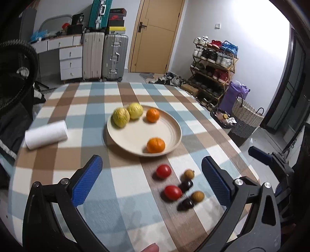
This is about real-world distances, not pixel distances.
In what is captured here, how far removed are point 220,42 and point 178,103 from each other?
168.1cm

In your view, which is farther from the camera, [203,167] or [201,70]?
[201,70]

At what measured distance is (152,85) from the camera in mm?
725

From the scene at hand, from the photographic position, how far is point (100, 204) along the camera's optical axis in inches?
7.07

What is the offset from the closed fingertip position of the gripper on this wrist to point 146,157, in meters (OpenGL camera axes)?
(-0.012, -0.059, -0.172)

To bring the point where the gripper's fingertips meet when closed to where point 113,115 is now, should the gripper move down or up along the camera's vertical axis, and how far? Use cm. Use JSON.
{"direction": "up", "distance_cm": 5.4}

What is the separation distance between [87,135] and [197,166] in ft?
1.08

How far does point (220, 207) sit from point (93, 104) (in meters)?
0.55

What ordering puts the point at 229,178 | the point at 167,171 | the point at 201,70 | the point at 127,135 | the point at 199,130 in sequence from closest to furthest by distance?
the point at 229,178
the point at 167,171
the point at 127,135
the point at 199,130
the point at 201,70

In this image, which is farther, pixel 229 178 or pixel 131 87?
pixel 131 87

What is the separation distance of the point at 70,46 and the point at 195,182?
1.96m

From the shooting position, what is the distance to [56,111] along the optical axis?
1.171 feet

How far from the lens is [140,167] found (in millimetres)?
274

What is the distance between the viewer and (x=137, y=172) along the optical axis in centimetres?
26.2

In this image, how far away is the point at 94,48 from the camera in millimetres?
1360

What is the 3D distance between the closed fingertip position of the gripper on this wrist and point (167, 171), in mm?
146

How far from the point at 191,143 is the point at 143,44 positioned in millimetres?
2610

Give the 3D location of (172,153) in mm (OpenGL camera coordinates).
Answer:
(58, -91, -330)

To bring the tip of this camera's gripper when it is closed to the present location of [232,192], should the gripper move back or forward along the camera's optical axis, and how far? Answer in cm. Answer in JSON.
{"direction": "back", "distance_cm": 7.8}

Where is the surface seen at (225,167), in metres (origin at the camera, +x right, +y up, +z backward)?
(0.238, -0.148, -0.312)

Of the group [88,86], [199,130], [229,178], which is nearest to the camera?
[229,178]

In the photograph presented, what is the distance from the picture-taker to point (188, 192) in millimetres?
237

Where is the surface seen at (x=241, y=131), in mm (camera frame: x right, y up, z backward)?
(1012, -107, -1055)

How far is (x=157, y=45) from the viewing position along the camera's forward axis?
7.754ft

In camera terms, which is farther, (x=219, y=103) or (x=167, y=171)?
(x=219, y=103)

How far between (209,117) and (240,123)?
2.703 feet

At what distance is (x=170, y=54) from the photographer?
261.5cm
